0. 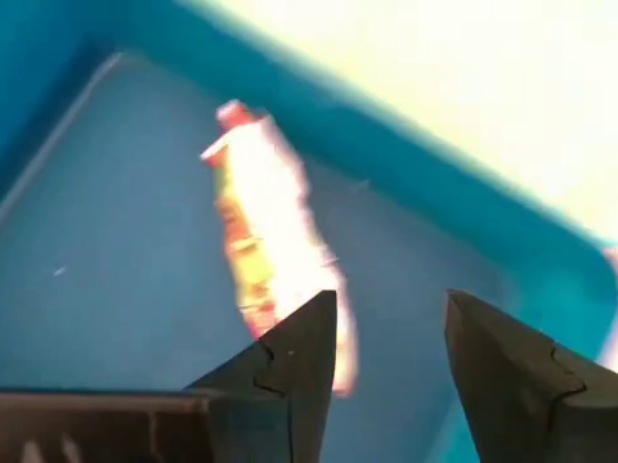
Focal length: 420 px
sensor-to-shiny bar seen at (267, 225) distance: 17.8 centimeters
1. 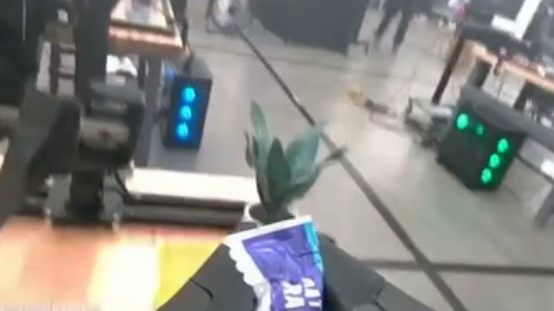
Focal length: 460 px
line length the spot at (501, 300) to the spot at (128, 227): 216.6 centimeters
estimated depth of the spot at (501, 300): 232.3 centimeters
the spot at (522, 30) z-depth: 398.0 centimeters
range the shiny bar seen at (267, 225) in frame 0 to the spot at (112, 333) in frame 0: 9.0 centimeters
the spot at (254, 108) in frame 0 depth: 19.3 centimeters
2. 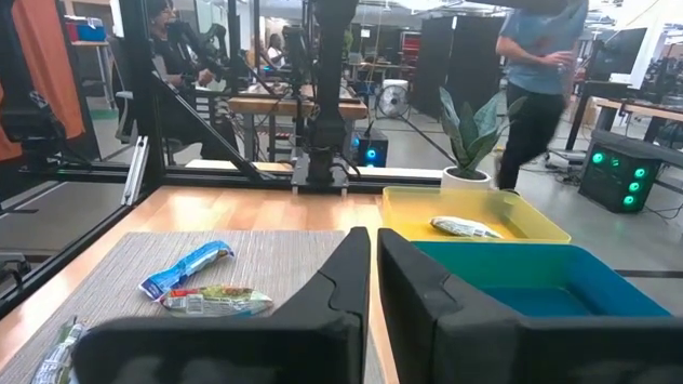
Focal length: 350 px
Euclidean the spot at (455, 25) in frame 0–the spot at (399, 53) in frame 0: 3.7 centimeters
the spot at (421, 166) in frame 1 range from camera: 363.7 centimeters
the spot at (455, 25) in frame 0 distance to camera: 22.6 centimeters
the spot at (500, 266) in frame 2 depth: 48.6 centimeters
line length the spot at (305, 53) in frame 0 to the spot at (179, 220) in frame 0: 10.8 centimeters
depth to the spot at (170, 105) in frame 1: 278.9 centimeters
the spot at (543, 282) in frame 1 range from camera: 256.8 centimeters
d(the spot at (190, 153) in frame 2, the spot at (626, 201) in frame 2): 346.6 centimeters
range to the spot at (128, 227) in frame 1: 73.7 centimeters
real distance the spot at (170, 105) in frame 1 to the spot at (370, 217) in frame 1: 139.3 centimeters
